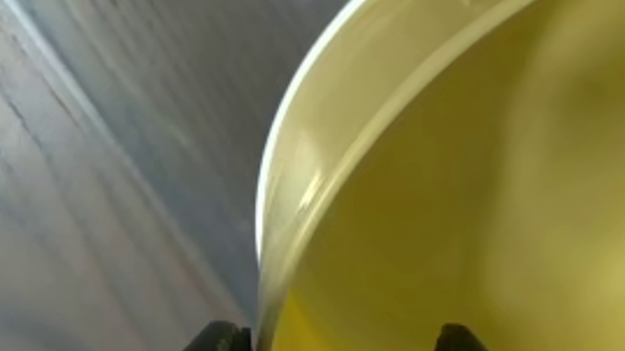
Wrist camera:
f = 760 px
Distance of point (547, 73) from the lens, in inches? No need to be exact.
~6 in
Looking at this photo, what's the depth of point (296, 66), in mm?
~174 mm
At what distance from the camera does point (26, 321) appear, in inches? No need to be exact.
~8 in
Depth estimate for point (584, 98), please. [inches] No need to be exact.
~6 in
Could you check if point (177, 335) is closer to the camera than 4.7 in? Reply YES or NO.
NO
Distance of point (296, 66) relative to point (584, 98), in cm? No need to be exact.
~6 cm
